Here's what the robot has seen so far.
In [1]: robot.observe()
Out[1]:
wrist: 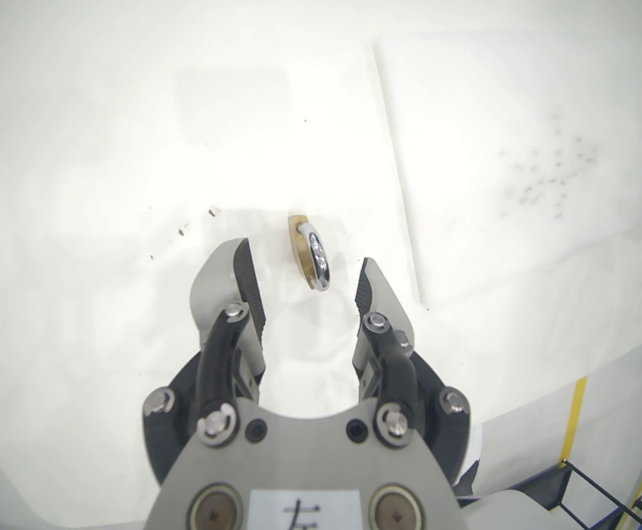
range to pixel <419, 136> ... 17.1 centimetres
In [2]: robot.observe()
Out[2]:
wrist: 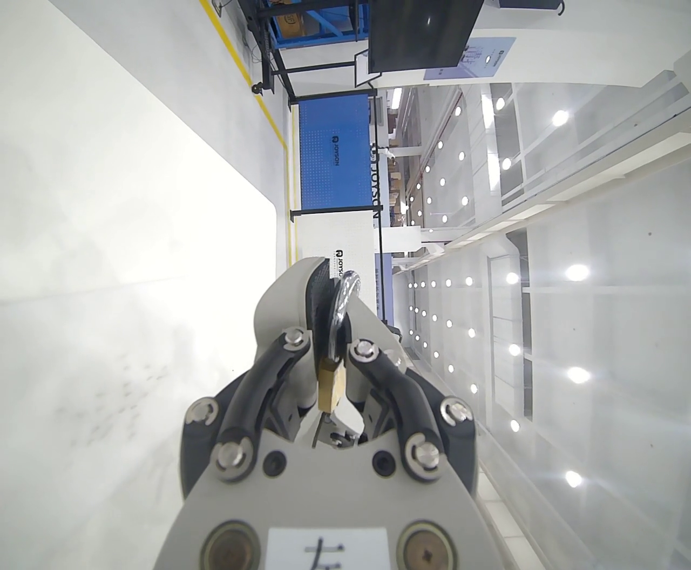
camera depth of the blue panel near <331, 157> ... 343.2 centimetres
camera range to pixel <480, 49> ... 257.5 centimetres
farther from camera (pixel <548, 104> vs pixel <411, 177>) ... pixel <411, 177>
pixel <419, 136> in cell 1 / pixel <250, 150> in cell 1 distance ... 12.1 centimetres
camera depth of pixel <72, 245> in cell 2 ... 20.3 centimetres
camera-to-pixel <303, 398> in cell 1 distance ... 20.3 centimetres
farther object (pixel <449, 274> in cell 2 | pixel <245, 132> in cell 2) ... pixel <449, 274> in cell 2
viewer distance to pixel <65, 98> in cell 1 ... 12.8 centimetres
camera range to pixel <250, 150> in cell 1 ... 15.4 centimetres
